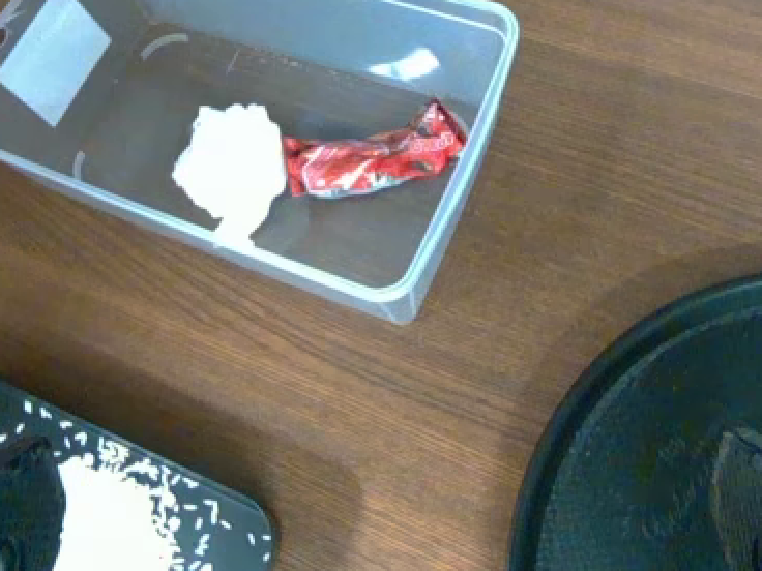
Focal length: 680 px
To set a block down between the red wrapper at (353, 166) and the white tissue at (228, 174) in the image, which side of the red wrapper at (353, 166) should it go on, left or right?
Left.

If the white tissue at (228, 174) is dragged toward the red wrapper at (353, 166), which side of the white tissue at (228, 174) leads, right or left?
Right.

